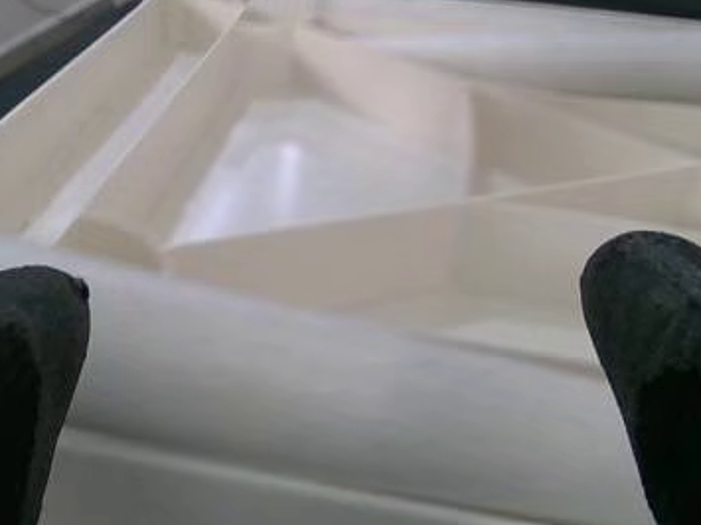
viewer distance to point (344, 42): 0.36 m
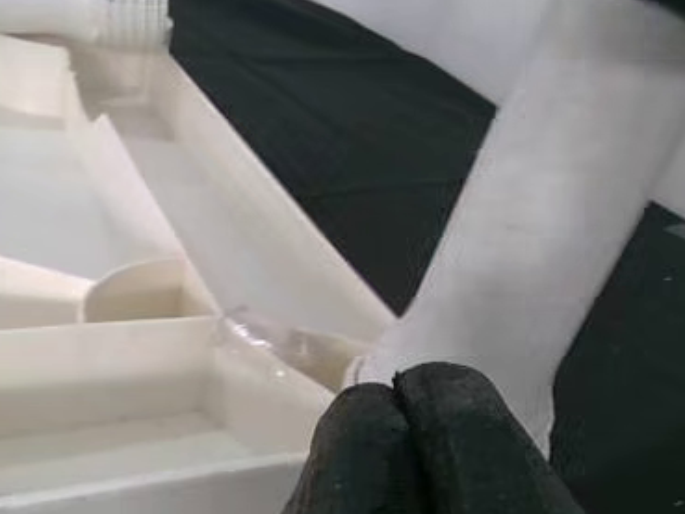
viewer distance to point (385, 470): 0.07 m
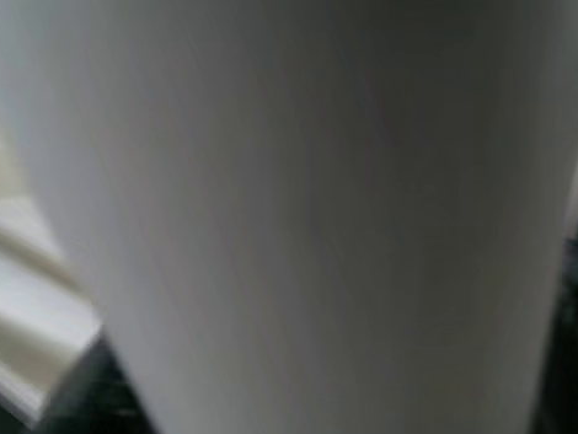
viewer distance to point (146, 10): 0.04 m
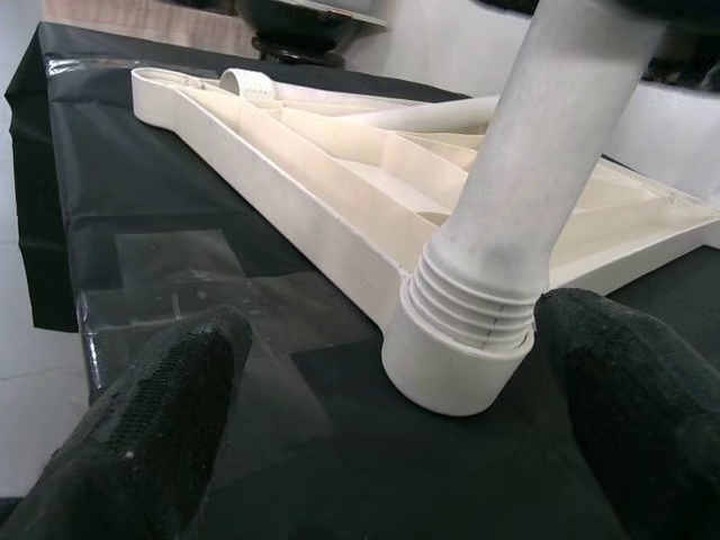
viewer distance to point (100, 86): 0.41 m
